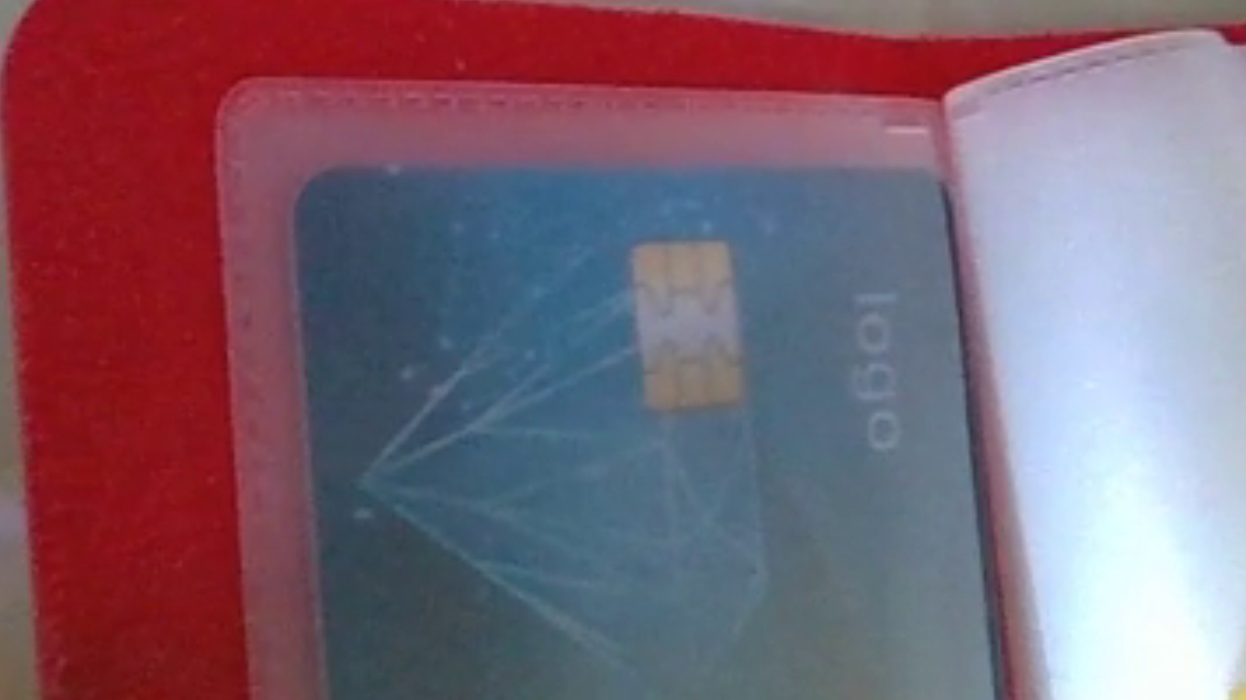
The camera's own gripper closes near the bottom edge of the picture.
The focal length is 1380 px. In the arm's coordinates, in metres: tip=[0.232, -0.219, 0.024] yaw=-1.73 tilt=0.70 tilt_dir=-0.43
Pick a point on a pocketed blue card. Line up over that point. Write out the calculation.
Pocketed blue card: at (663, 666)
Spot straight below the gripper: (596, 661)
Error right in the image ≈ 0.005 m
Error up in the image ≈ -0.001 m
Image right, in the arm's axes = (cos(yaw), sin(yaw)) = (cos(-1.73), sin(-1.73)) = (-0.159, -0.987)
Image up, in the arm's axes = (-sin(yaw), cos(yaw)) = (0.987, -0.159)
Move = error right * image right + error up * image up = 0.005 * (-0.159, -0.987) + (-0.001) * (0.987, -0.159) = (-0.002, -0.005) m
Goal = tip + move = (0.232, -0.219) + (-0.002, -0.005) = (0.230, -0.224) m
Distance to move = sqrt((-0.002)^2 + (-0.005)^2) = 0.005 m
Already lined up (within 0.02 m)? 0.005 < 0.02, so yes
